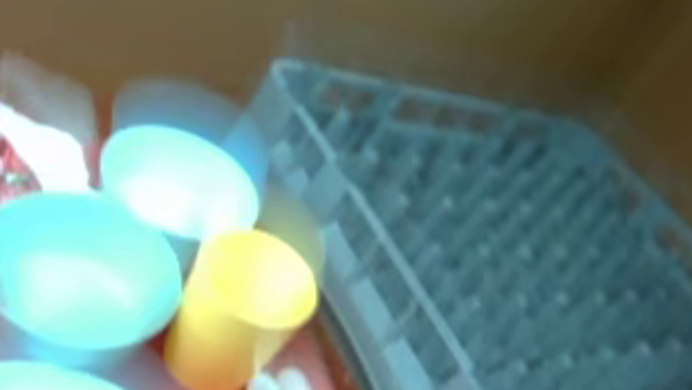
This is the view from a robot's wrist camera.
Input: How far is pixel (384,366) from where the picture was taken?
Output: 0.48 m
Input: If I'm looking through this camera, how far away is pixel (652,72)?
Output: 1.03 m
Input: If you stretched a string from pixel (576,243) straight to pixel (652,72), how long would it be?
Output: 0.39 m
